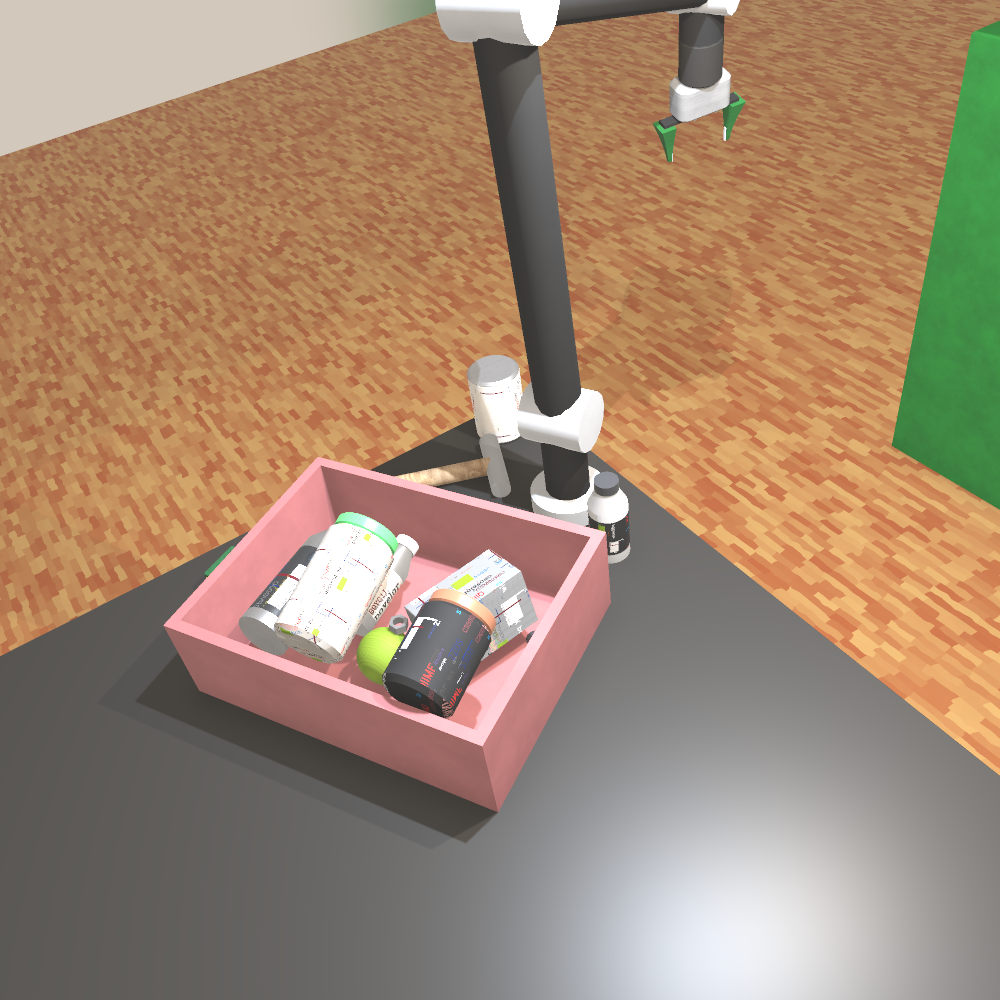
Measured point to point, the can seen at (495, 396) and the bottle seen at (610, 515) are 0.29m apart.
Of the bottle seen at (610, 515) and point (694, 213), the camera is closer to the bottle seen at (610, 515).
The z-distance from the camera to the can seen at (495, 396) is 1.36m.
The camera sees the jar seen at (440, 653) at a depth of 0.95m.
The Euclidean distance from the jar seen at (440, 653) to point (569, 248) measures 2.71m.
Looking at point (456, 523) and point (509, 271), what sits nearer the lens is point (456, 523).
